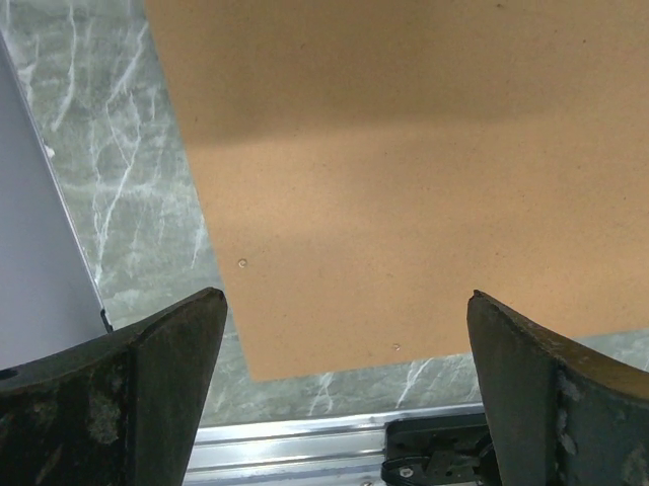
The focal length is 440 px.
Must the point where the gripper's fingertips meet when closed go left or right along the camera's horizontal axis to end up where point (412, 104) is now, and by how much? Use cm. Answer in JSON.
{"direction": "right", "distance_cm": 3.6}

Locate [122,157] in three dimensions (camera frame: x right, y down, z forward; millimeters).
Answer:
(-98, -42, 221)

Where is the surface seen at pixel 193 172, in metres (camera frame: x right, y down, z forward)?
(-0.065, -0.035, 0.224)

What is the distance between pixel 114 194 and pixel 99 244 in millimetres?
32

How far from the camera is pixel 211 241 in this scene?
0.796ft

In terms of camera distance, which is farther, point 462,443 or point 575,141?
point 462,443

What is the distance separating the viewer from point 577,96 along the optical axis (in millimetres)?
207

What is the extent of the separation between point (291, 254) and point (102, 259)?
0.102 meters

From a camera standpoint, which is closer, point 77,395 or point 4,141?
point 77,395

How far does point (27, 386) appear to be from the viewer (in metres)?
0.073

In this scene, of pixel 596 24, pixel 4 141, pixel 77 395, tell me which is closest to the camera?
pixel 77 395

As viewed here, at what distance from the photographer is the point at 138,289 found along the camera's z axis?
0.847ft

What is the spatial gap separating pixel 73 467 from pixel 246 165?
16.5cm

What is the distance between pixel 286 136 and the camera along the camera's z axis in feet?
0.708

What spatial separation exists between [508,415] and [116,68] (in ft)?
0.682

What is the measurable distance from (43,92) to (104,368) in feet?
0.569

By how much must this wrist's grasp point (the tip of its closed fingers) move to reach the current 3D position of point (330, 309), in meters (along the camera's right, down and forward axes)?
(-0.003, 0.022, 0.117)

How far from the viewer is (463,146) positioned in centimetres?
21.8

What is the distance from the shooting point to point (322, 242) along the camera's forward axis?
244 mm

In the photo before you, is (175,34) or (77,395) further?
(175,34)

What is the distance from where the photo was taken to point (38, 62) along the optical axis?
20.1 centimetres

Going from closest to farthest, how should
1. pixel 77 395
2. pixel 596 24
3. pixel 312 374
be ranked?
pixel 77 395, pixel 596 24, pixel 312 374

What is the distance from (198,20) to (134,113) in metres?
0.053

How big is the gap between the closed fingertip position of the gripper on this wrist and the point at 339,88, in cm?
10.7

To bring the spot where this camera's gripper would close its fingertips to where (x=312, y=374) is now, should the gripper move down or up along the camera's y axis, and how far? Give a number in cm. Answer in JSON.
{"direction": "down", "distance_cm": 6.9}

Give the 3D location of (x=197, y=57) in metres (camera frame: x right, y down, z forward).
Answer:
(-0.056, -0.082, 0.199)

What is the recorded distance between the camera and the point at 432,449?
0.325 meters
